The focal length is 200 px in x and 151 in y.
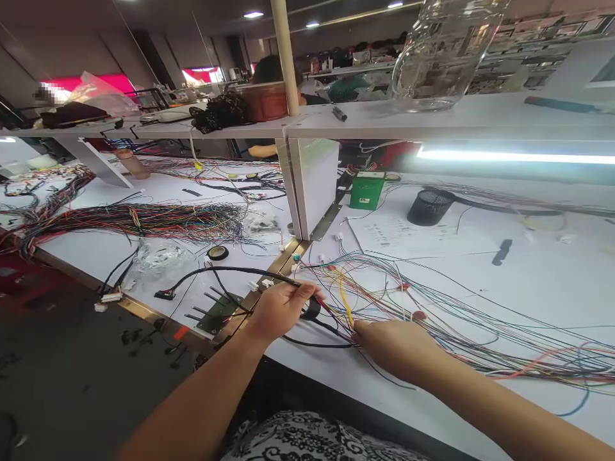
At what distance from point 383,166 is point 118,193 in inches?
49.64

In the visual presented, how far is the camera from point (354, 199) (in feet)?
2.122

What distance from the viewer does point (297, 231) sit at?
53.9cm

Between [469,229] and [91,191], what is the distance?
160.8 cm

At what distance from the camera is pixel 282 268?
0.493m

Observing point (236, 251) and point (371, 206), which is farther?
point (371, 206)

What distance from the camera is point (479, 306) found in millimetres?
409

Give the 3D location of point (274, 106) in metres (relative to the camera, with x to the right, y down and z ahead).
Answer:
(-0.059, -0.293, 0.350)

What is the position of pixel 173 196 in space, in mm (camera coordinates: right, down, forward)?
(-587, -198, 834)

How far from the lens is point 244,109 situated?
344 millimetres

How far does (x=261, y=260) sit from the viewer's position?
0.510 metres

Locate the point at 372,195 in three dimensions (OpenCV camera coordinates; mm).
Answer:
(190, -137, 620)

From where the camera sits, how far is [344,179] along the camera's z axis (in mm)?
854

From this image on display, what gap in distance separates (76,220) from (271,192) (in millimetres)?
755

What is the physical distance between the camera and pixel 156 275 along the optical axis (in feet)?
1.384

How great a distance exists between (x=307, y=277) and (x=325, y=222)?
0.860ft

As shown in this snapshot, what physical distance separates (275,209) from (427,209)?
43.7cm

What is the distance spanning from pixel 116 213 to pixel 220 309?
70.9 centimetres

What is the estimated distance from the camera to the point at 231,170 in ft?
3.219
